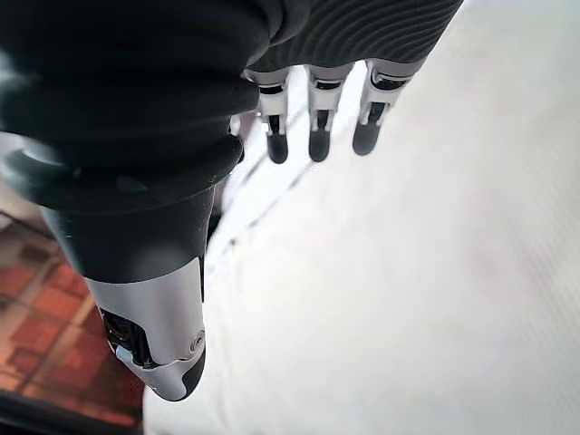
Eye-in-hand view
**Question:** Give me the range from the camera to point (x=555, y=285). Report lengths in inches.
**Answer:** 6

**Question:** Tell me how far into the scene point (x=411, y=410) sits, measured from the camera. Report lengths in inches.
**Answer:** 9

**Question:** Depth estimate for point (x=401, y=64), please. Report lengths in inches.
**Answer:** 4

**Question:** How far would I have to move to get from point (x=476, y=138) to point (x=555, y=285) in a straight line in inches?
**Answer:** 5

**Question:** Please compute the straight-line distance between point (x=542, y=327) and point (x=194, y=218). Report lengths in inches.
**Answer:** 8

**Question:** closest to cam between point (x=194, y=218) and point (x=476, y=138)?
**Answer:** point (x=194, y=218)

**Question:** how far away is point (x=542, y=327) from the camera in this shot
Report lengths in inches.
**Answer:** 6

